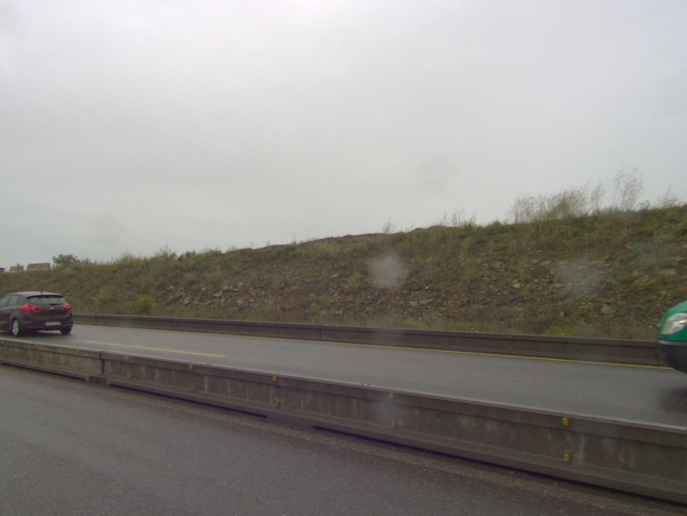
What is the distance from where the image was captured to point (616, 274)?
19.2m

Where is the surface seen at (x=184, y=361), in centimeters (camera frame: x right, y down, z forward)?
(-338, 213, 1105)

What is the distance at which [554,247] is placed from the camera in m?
22.3

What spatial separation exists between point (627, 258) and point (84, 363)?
18.3 m

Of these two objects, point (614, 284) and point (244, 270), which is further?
point (244, 270)

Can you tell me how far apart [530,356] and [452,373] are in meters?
3.15

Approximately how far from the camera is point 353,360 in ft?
36.5

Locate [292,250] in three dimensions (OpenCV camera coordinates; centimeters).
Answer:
(-299, -43, 3140)

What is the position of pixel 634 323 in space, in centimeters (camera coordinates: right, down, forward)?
(839, 188, 1666)

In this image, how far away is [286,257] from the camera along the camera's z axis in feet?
102

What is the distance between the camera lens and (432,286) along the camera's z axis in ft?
73.3

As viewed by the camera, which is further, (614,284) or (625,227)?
(625,227)

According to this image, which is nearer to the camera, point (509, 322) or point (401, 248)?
point (509, 322)

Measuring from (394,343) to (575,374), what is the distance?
4.90 m

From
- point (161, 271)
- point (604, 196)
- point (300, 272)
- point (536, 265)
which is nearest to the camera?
point (536, 265)

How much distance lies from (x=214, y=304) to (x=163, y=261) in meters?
11.3

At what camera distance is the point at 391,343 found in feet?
45.0

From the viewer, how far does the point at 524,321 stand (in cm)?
1732

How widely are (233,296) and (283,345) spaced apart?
1463cm

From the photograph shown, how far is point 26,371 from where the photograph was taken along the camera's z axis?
928 cm

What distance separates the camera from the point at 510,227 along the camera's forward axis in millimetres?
25719

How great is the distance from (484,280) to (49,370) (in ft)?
54.0

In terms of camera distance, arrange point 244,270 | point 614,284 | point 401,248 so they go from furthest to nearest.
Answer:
1. point 244,270
2. point 401,248
3. point 614,284
